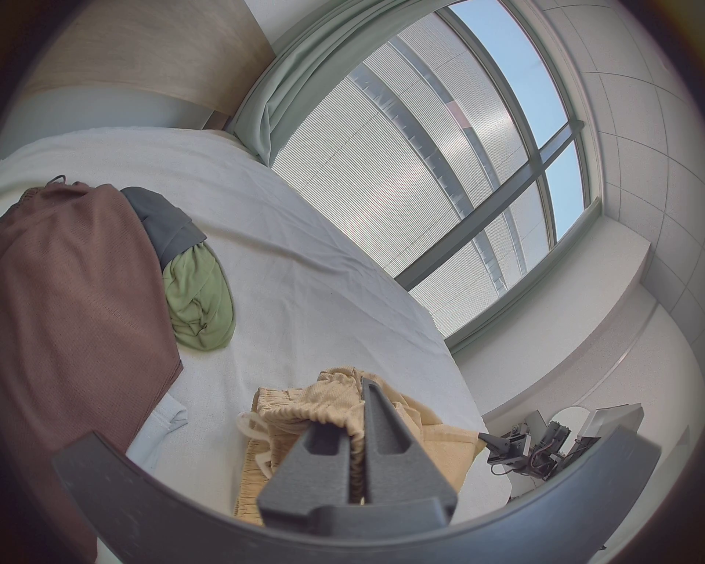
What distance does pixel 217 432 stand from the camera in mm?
134

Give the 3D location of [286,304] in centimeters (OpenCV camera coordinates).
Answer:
(-12.4, 4.4, 35.0)

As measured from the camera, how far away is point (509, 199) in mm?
1137

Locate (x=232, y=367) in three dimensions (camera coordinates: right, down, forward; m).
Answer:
(-0.147, 0.104, 0.197)

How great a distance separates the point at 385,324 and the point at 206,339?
1.866ft

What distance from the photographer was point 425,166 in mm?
1080

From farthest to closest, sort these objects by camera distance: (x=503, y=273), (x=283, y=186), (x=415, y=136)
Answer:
(x=503, y=273), (x=415, y=136), (x=283, y=186)

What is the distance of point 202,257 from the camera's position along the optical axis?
21.6 cm

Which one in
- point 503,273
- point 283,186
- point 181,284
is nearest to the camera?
point 181,284

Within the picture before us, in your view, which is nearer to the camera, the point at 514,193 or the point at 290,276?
the point at 290,276

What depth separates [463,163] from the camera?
42.88 inches

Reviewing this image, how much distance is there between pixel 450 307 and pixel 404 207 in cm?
108.2

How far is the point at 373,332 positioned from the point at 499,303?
5.915 ft

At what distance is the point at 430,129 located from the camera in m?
0.941

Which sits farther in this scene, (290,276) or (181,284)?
(290,276)

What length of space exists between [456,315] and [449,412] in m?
1.431

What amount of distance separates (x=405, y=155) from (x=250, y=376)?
130.3 centimetres

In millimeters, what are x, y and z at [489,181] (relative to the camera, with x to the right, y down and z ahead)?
(1084, -789, 1184)

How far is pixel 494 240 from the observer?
1365 mm

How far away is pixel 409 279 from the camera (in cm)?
148.5

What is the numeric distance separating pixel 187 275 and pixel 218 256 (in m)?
0.112

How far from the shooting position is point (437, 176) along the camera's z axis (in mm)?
1128
